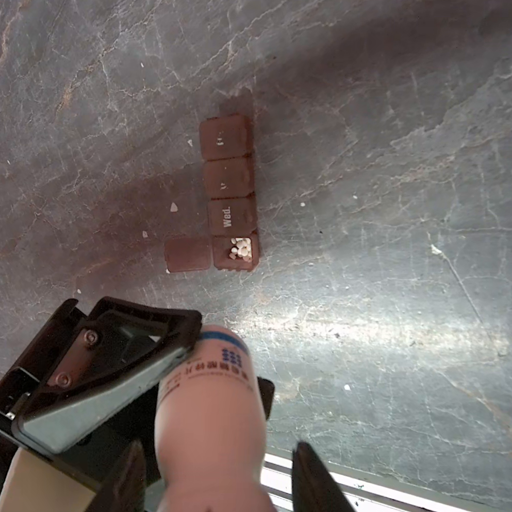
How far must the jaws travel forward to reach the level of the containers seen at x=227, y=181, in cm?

~21.3 centimetres.

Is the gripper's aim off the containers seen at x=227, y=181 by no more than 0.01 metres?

Nope.

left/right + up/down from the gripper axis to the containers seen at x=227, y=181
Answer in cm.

Right: 1.4 centimetres and up: 2.1 centimetres.

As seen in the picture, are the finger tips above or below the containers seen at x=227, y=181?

Below.

